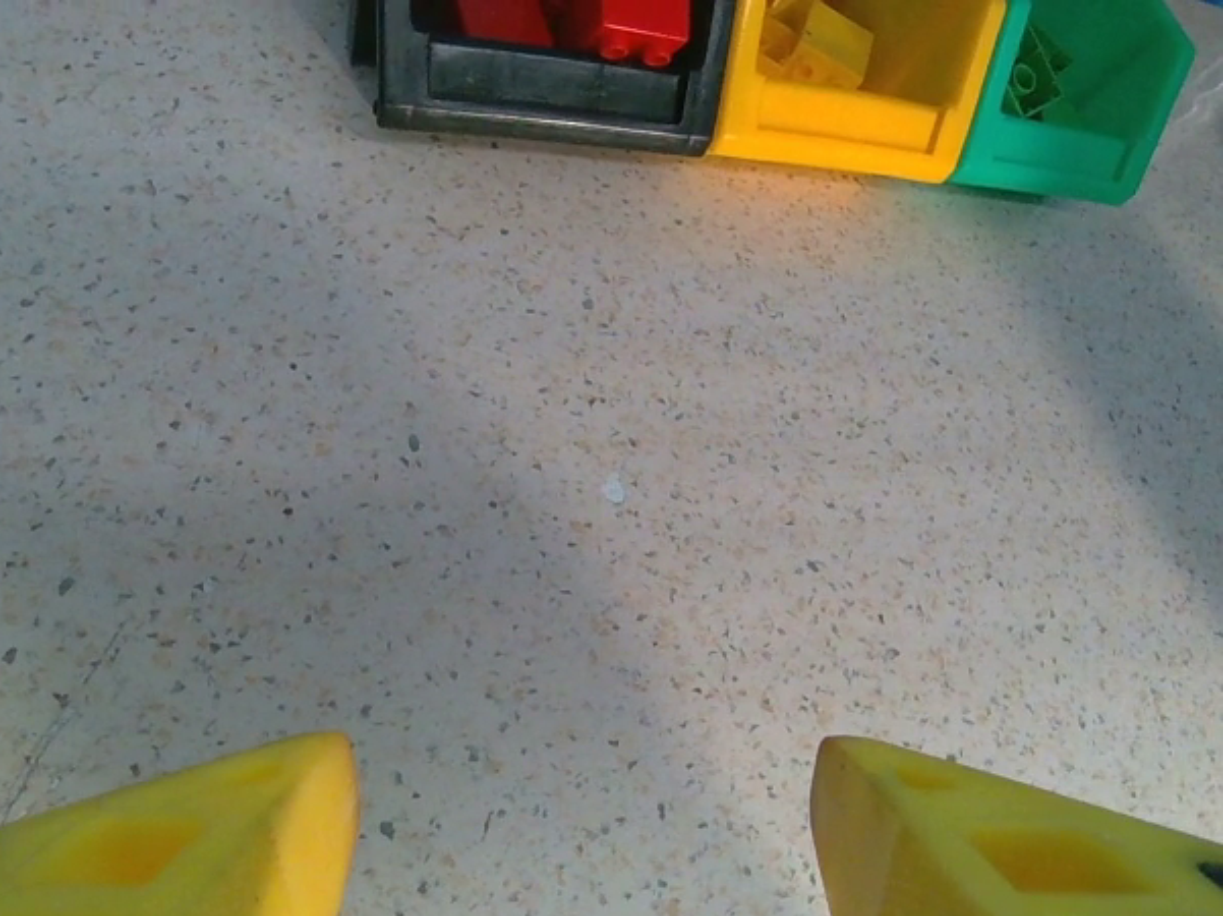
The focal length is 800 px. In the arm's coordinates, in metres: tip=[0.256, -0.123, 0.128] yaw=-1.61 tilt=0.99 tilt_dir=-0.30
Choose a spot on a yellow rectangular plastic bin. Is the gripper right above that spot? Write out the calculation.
Yellow rectangular plastic bin: pixel (900, 123)
Spot straight below the gripper: (410, 833)
Gap right in the image: about 0.161 m
Gap up in the image: about 0.264 m
Image right, in the arm's axes = (cos(yaw), sin(yaw)) = (cos(-1.61), sin(-1.61)) = (-0.039, -0.999)
Image up, in the arm's axes = (-sin(yaw), cos(yaw)) = (0.999, -0.039)
Move = gap right * image right + gap up * image up = 0.161 * (-0.039, -0.999) + 0.264 * (0.999, -0.039) = (0.257, -0.171) m
New position = tip + move = (0.256, -0.123) + (0.257, -0.171) = (0.513, -0.294) m
Length of the move = sqrt(0.257^2 + (-0.171)^2) = 0.309 m
Lined up (within 0.02 m)? 0.309 >= 0.02, so no
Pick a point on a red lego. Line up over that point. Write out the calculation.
Red lego: pixel (615, 29)
Spot straight below the gripper: (410, 833)
Gap right in the image: about 0.032 m
Gap up in the image: about 0.236 m
Image right, in the arm's axes = (cos(yaw), sin(yaw)) = (cos(-1.61), sin(-1.61)) = (-0.039, -0.999)
Image up, in the arm's axes = (-sin(yaw), cos(yaw)) = (0.999, -0.039)
Move = gap right * image right + gap up * image up = 0.032 * (-0.039, -0.999) + 0.236 * (0.999, -0.039) = (0.235, -0.041) m
New position = tip + move = (0.256, -0.123) + (0.235, -0.041) = (0.491, -0.164) m
Length of the move = sqrt(0.235^2 + (-0.041)^2) = 0.239 m
Lined up before moving (within 0.02 m)? 0.239 >= 0.02, so no
